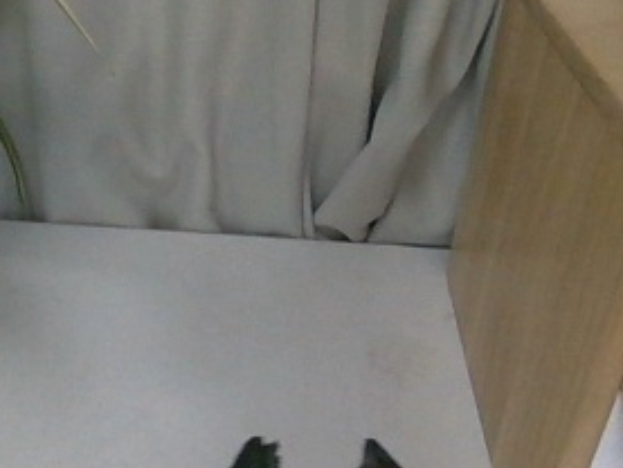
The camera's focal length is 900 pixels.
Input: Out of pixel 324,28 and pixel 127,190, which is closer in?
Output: pixel 324,28
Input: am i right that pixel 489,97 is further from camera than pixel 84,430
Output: yes
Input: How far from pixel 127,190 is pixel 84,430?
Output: about 8.6 inches
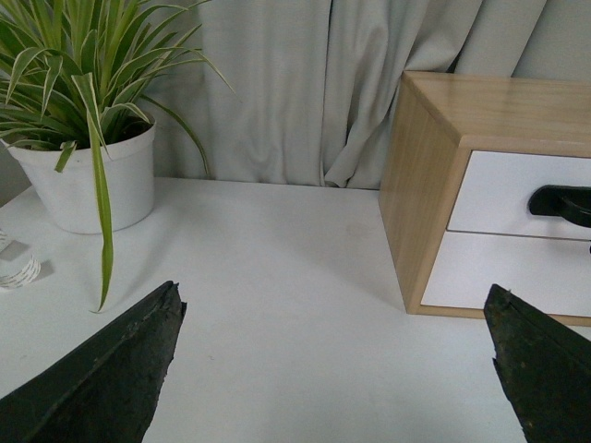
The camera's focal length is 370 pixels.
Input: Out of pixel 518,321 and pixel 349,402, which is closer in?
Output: pixel 518,321
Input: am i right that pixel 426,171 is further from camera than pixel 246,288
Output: no
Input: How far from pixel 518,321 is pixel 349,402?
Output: about 10.8 inches
